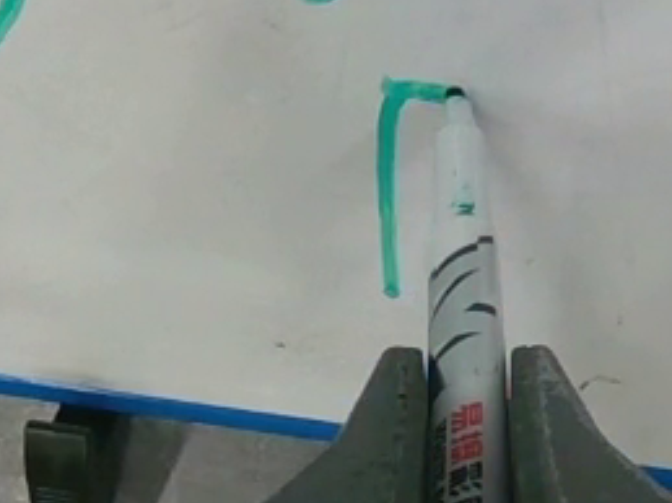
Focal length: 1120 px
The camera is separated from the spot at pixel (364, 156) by 8.0 in.
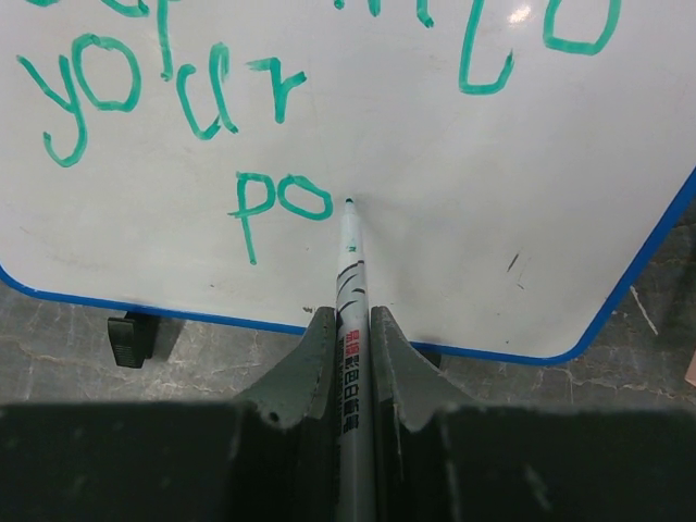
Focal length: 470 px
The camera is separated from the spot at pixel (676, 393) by 10.3 in.
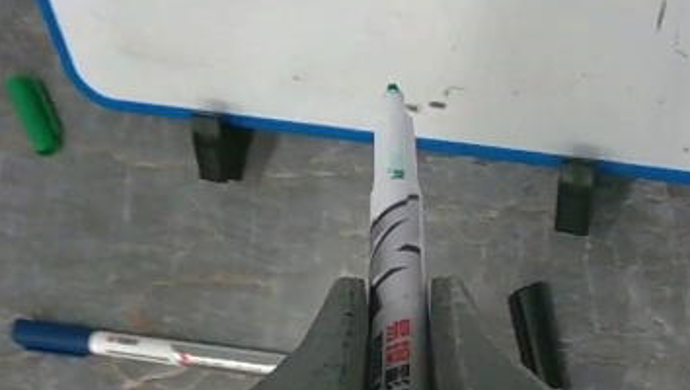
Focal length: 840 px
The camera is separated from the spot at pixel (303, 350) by 4.1 in.
